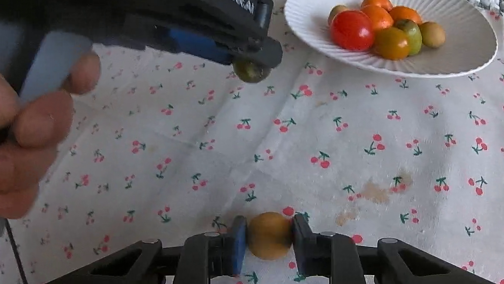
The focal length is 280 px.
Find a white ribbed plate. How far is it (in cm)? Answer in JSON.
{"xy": [460, 5], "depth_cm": 23.0}
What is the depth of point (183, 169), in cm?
20.8
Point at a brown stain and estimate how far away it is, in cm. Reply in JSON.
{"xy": [376, 193], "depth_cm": 17.2}
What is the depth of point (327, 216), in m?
0.170
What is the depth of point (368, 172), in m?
0.182
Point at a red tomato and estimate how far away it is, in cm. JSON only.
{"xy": [352, 30], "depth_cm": 20.5}
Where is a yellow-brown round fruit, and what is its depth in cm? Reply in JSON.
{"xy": [270, 235], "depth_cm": 12.2}
